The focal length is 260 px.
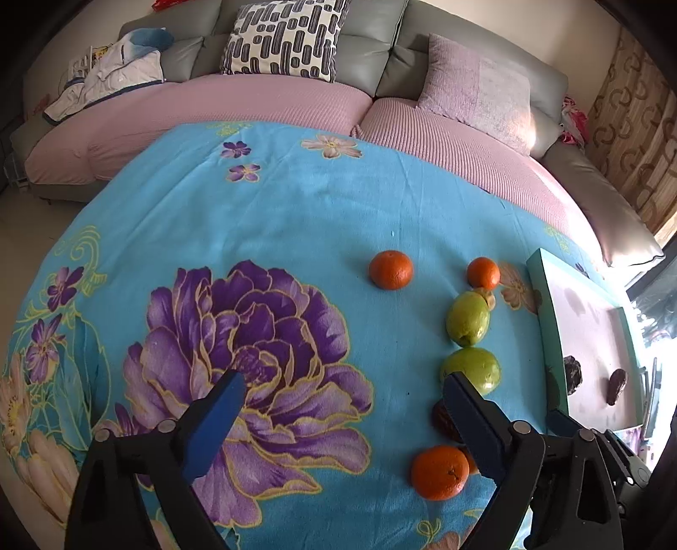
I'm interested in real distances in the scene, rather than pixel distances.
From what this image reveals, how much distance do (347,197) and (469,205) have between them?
0.596 feet

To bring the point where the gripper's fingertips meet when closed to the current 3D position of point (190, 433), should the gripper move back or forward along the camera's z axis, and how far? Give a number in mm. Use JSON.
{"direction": "back", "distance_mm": 71}

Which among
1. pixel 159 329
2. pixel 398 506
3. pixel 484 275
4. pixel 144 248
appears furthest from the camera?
pixel 484 275

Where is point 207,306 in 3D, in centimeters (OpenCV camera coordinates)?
(-9.8, 0.6, 17.0)

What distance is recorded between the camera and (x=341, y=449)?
143mm

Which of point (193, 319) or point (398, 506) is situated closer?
point (398, 506)

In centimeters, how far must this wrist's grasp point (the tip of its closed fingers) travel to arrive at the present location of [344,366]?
4.3

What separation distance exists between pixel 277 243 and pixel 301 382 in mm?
121

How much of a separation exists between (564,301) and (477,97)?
65.4cm

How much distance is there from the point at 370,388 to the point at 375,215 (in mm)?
178

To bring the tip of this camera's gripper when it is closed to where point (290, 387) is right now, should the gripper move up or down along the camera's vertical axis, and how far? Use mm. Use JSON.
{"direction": "down", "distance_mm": 22}

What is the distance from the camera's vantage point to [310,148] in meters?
0.312

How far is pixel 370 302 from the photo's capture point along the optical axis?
0.204 metres

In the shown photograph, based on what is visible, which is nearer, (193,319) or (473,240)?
(193,319)

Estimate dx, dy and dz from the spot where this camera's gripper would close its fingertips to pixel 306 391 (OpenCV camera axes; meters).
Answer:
(-0.023, 0.025, 0.027)

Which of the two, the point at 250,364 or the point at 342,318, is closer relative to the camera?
the point at 250,364

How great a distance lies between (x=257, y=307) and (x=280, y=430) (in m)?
0.086

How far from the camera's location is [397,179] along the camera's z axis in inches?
12.29

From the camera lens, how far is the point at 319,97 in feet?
1.581

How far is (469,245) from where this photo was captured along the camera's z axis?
27.4 centimetres

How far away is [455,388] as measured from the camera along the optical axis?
100mm

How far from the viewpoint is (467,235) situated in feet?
0.930

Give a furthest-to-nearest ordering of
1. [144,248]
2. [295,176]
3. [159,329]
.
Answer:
[295,176] → [144,248] → [159,329]

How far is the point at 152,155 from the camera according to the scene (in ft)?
0.823

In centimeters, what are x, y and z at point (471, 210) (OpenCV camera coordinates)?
(18.0, -12.3, 31.6)

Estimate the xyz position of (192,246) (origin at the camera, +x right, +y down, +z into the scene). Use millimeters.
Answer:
(-130, -45, 194)

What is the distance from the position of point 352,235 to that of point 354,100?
0.589 meters
